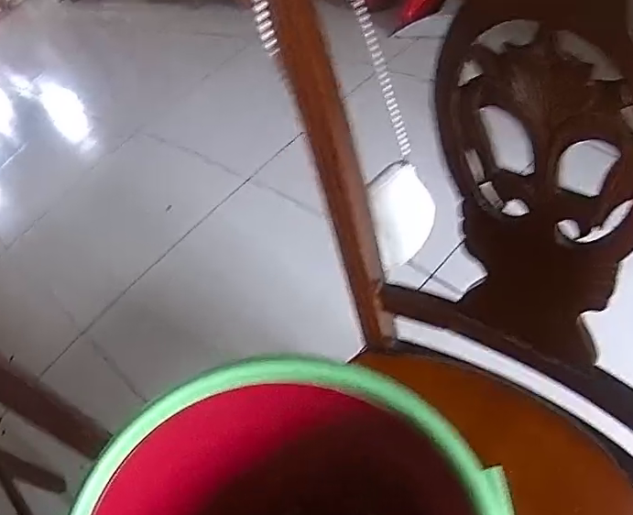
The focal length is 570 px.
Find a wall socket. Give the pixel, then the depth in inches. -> no wall socket visible
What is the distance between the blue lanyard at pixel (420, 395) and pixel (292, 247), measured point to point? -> blue lanyard not visible
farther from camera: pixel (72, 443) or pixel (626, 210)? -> pixel (72, 443)
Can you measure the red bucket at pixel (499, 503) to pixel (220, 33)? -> approx. 87.7 in
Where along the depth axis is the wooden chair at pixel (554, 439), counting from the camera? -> approx. 19.3 in
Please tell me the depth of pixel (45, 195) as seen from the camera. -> approx. 70.3 in
